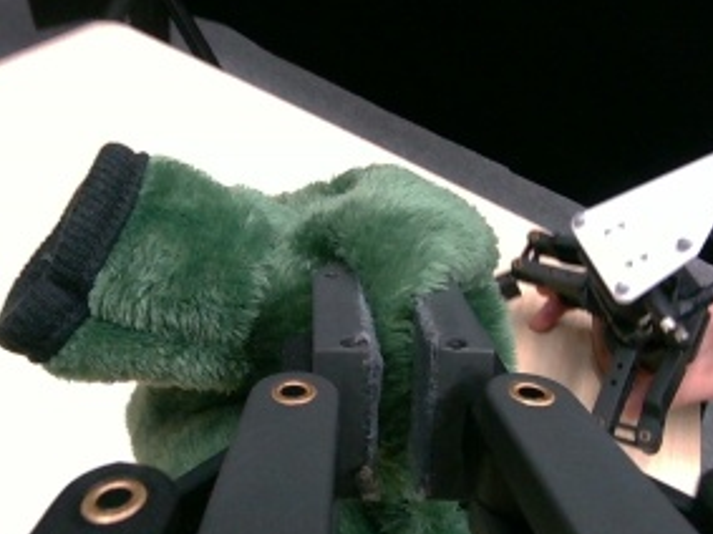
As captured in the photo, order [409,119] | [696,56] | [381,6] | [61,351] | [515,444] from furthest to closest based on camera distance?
[409,119], [381,6], [696,56], [61,351], [515,444]

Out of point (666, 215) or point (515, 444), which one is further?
point (666, 215)

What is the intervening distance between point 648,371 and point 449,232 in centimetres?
25.4

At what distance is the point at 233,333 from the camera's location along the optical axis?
110mm

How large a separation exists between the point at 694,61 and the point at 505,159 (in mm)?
489

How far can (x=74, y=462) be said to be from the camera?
257 millimetres

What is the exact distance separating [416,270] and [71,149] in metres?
0.384

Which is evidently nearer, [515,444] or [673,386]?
[515,444]

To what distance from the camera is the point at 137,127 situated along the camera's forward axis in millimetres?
434

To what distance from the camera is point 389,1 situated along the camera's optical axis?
1439 millimetres

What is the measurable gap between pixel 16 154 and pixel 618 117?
1.340 metres

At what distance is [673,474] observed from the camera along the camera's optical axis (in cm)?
34.2

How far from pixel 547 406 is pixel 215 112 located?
453mm

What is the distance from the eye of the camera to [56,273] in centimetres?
9.8

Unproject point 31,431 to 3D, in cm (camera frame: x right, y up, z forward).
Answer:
(-16.1, -8.2, 26.2)

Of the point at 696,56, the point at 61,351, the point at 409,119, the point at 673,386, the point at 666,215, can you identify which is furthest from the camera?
the point at 409,119

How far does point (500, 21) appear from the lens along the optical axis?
4.408ft

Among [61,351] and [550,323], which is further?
[550,323]

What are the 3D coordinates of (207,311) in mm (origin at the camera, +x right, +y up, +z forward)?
(-30, -9, 108)

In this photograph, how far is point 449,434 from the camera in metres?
0.082

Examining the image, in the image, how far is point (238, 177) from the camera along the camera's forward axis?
1.388 feet

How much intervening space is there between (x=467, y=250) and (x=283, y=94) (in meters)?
1.573

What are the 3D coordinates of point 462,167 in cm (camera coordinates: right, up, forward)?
(29.2, 27.7, 154.1)
